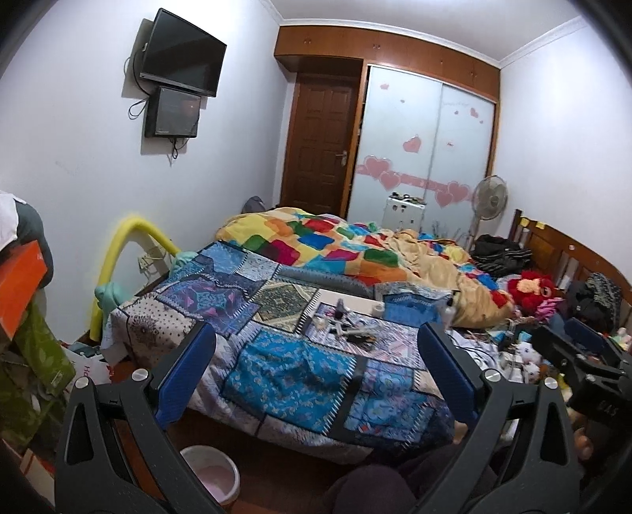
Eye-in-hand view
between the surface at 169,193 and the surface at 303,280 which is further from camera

surface at 169,193

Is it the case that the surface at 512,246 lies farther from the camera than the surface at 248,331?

Yes.

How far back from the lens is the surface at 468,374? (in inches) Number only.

2.6

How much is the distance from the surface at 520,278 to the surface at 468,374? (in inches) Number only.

59.1

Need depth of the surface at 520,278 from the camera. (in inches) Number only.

41.0

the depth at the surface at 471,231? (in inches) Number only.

83.5

